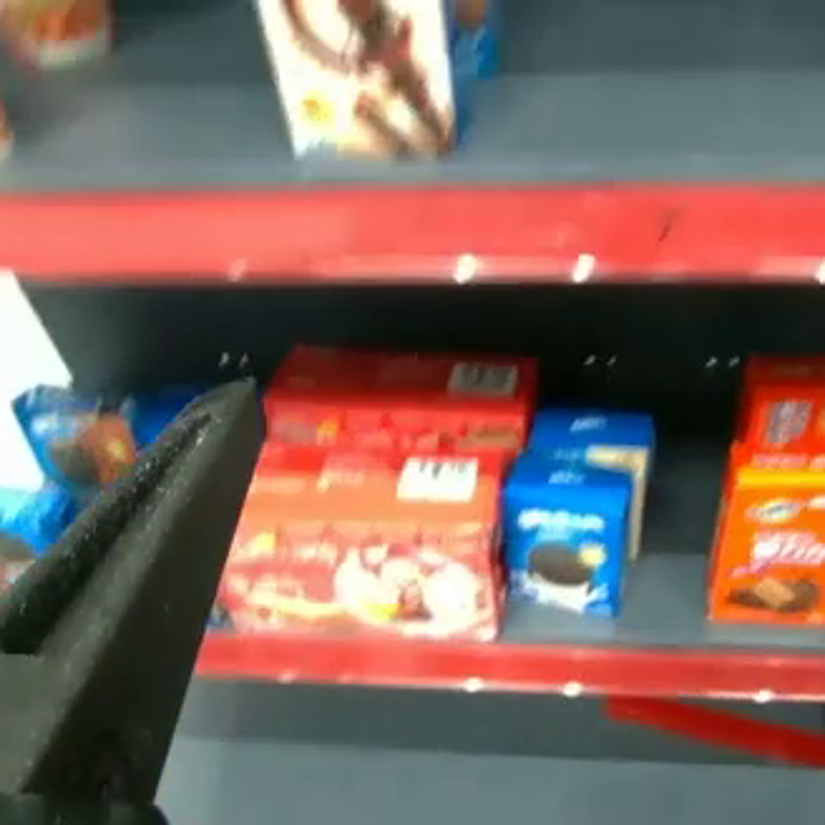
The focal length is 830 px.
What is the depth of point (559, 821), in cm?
96.6
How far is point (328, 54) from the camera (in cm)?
38.1
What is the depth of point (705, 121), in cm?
42.6
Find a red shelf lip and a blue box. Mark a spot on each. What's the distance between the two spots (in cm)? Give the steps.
Red shelf lip: pixel (645, 230), depth ≈ 38.8 cm
Blue box: pixel (564, 501), depth ≈ 62.4 cm
Difference in the image plane ≈ 13.9 cm
Depth difference = 62.4 − 38.8 = 23.6 cm
Total distance = √(difference in the image plane² + depth difference²) = √(13.9² + 23.6²) = 27.4 cm
